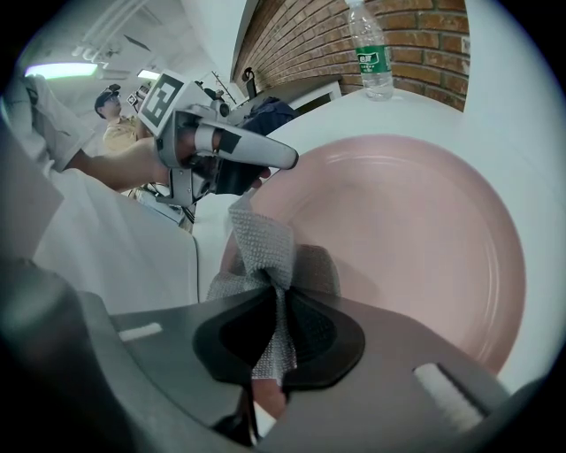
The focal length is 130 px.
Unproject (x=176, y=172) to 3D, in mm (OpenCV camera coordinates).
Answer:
(-128, -60, 131)

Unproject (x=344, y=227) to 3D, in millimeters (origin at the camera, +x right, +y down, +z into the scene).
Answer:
(59, 6, 121)

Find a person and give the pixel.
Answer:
(116, 119)

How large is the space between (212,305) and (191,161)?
0.15 meters

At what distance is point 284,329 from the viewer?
96 mm

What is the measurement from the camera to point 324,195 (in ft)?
0.46

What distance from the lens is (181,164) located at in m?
0.11

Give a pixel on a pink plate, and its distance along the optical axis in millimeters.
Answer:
(399, 257), 86 millimeters

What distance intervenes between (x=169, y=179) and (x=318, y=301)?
206mm

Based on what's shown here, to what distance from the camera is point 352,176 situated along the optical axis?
130 millimetres

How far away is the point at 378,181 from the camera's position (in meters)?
0.12

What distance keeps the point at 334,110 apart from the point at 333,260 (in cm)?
31.7

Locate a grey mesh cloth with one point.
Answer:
(261,248)

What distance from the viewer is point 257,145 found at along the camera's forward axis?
0.12 meters

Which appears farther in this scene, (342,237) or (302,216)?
(302,216)

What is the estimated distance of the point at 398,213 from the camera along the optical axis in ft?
0.32

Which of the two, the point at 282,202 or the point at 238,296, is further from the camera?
the point at 282,202

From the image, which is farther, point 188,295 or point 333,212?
point 188,295

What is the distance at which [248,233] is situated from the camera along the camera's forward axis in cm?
8.7

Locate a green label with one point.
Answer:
(372, 53)
